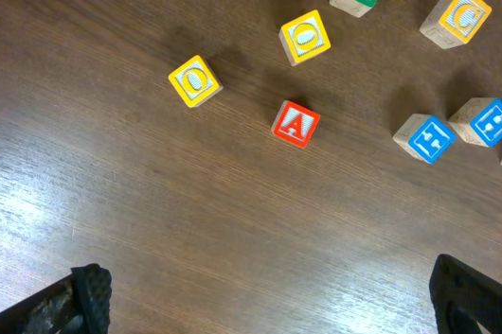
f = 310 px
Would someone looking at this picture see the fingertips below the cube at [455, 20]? yes
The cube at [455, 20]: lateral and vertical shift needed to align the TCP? right: 149 mm; up: 73 mm
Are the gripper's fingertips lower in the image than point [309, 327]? no
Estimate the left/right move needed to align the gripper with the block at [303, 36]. right: 33 mm
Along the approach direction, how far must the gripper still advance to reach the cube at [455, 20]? ~189 mm
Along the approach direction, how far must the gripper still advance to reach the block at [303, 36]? ~186 mm
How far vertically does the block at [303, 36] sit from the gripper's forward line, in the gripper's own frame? up: 61 mm
